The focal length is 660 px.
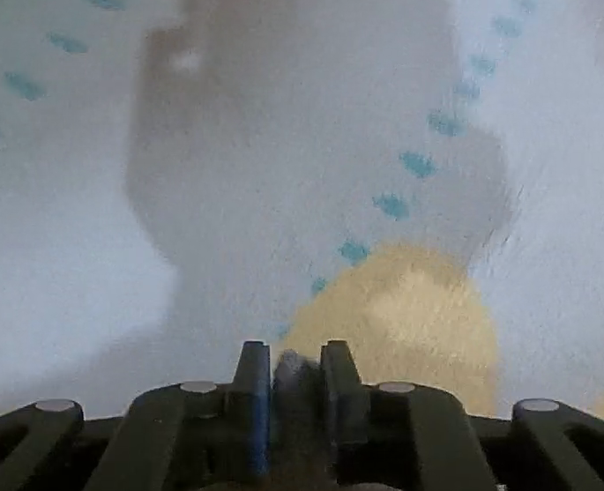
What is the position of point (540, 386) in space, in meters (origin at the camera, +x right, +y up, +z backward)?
(0.071, -0.042, -0.185)

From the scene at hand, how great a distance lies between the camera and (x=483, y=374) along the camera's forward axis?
0.19 meters

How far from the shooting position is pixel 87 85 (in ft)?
0.82

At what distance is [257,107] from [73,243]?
8.2 centimetres

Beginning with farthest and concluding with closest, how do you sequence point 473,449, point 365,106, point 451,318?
point 365,106, point 451,318, point 473,449

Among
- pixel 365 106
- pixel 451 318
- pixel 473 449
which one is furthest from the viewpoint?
pixel 365 106

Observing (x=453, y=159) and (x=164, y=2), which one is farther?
(x=164, y=2)

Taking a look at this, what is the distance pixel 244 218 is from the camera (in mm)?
218

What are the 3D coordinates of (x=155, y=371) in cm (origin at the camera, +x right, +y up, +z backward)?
(-4.5, -3.9, -19.8)

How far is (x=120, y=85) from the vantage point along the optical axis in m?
0.25

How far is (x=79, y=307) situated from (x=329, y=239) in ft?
0.28

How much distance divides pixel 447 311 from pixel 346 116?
0.08 m

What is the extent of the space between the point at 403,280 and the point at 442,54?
0.09m

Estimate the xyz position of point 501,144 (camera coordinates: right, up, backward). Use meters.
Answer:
(0.070, 0.035, -0.222)

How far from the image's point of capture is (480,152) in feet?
0.73

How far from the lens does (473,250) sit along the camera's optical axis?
20.6cm

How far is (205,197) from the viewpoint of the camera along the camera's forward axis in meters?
0.22

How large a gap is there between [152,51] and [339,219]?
0.11m

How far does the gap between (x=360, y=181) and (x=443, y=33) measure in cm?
7.6

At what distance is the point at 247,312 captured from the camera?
0.668 ft

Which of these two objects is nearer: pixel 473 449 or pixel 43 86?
pixel 473 449

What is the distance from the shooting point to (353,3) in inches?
10.09
